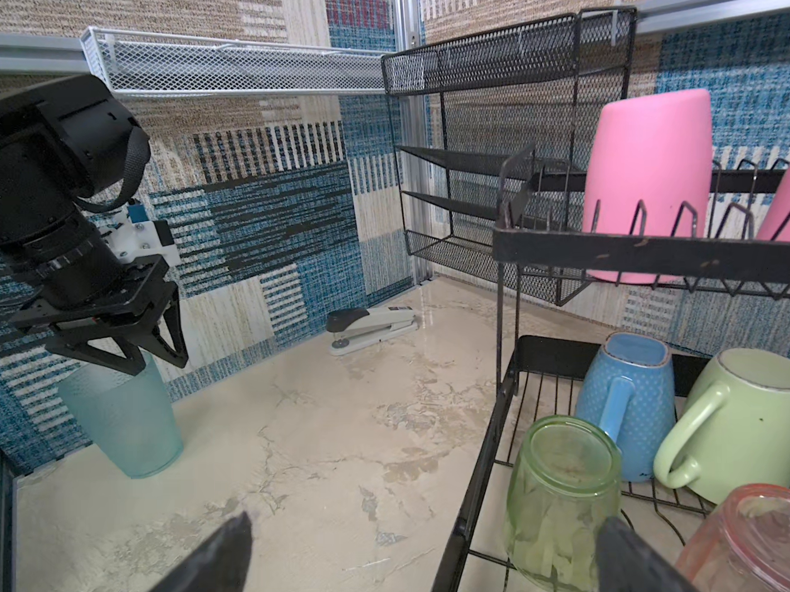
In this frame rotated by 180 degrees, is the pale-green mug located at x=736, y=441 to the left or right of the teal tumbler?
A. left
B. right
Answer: A
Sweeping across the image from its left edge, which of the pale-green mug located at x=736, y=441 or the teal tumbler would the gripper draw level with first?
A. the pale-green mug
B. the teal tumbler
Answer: B
